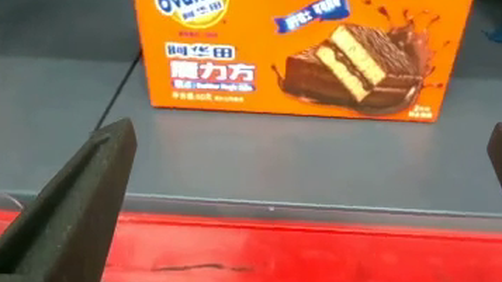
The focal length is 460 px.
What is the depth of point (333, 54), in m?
0.245
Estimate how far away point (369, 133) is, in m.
0.262
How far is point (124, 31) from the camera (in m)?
0.354
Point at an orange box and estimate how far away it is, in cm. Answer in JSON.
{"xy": [303, 17], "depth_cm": 23.3}
